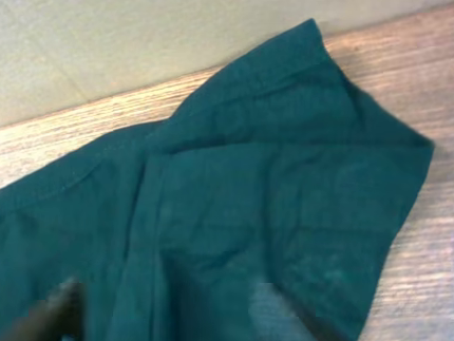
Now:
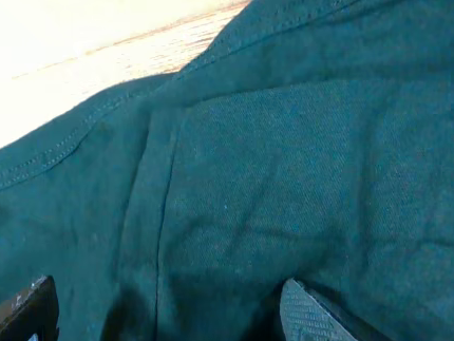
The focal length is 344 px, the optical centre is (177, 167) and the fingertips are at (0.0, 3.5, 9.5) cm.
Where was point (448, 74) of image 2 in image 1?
[315, 131]
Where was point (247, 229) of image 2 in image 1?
[203, 225]
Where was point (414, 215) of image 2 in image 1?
[290, 215]
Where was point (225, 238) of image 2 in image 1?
[189, 230]
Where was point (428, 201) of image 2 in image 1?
[297, 207]
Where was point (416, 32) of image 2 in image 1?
[299, 106]
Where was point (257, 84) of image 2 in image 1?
[208, 135]
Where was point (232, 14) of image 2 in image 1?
[194, 79]
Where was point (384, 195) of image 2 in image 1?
[275, 205]
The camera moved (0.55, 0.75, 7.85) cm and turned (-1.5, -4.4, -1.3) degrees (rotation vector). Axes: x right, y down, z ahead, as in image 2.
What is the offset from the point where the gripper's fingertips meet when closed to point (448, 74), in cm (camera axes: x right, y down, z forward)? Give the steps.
In image 1: (315, 131)
Lens distortion: small
Corrected for the turn = (315, 131) rotated by (1.5, 4.4, 1.3) degrees = (348, 124)
Parallax in x = 348 − 448 = -100 px
Pixels from centre = 348 − 177 = 171 px
Depth = (focal length × move right − pixels from centre × move ahead) / parallax = (344 × 0.55 − 171 × 7.85) / (-100) = (189.2 − 1342.35) / (-100) = -1153.15 / (-100) = 11.5 cm
Right of the camera ≈ 9.2 cm
Down from the camera ≈ -3.2 cm
Offset = (right, down, depth) − fingertips = (9.2, -3.2, 11.5) − (0.0, 3.5, 9.5) = (9.2, -6.7, 2.0) cm
Between the fingers? no
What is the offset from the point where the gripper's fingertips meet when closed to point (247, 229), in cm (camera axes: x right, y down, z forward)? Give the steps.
In image 1: (203, 225)
Lens distortion: small
Corrected for the turn = (203, 225) rotated by (1.5, 4.4, 1.3) degrees = (228, 217)
Parallax in x = 228 − 247 = -19 px
Pixels from centre = 228 − 177 = 51 px
Depth = (focal length × move right − pixels from centre × move ahead) / parallax = (344 × 0.55 − 51 × 7.85) / (-19) = (189.2 − 400.35) / (-19) = -211.15 / (-19) = 11.1 cm
Right of the camera = (x − centre x) × depth / focal length = (247 − 177) × 11.1 / 344 = 2.3 cm
Down from the camera = (y − centre y) × depth / focal length = (229 − 167) × 11.1 / 344 = 2.0 cm
Offset = (right, down, depth) − fingertips = (2.3, 2.0, 11.1) − (0.0, 3.5, 9.5) = (2.3, -1.5, 1.6) cm
Between the fingers? no
